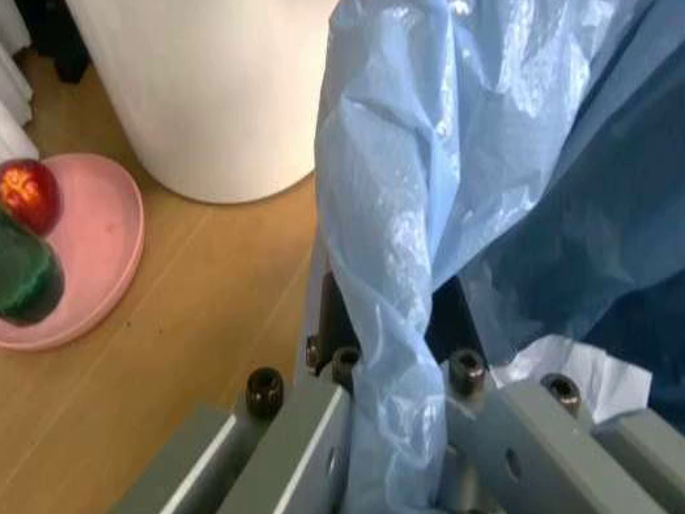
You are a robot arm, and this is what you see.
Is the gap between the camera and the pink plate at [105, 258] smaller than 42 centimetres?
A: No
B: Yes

A

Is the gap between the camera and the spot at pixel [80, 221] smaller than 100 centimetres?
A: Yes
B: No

A

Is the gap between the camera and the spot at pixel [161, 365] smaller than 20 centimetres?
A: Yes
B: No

B

